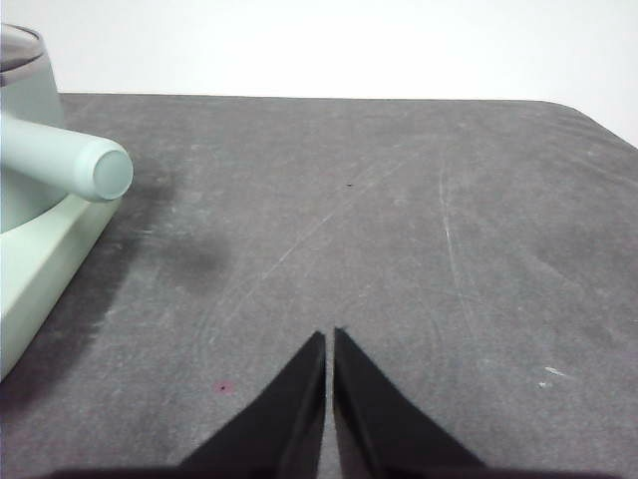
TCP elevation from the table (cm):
11.6
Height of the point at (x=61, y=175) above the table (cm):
10.7
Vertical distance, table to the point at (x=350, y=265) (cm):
0.0
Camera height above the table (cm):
20.9
